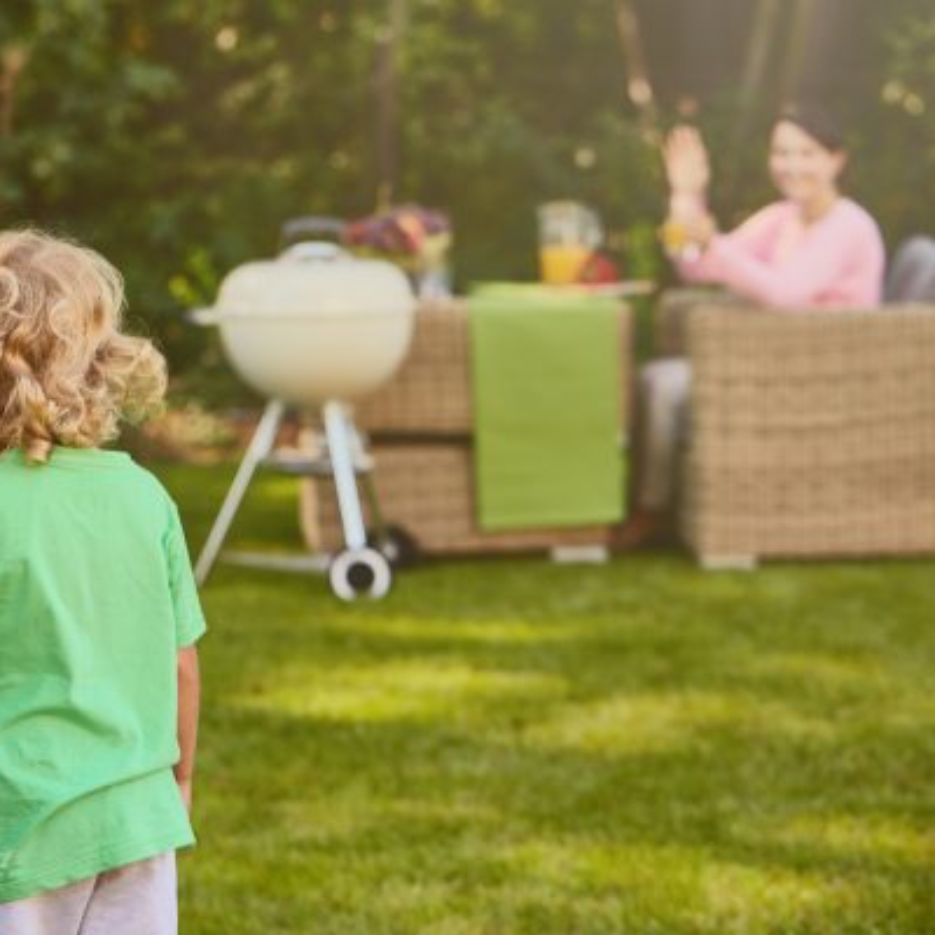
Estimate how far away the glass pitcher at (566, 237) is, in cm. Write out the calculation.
Edge pixels: (570, 200), (570, 284)
Real span ≈ 21.7 cm
Span in the image = 284 - 200 = 84 px
Focal length ≈ 3360 px
Depth = focal length * real span / span in the image = 3360 * 21.7 / 84 = 868.0 cm
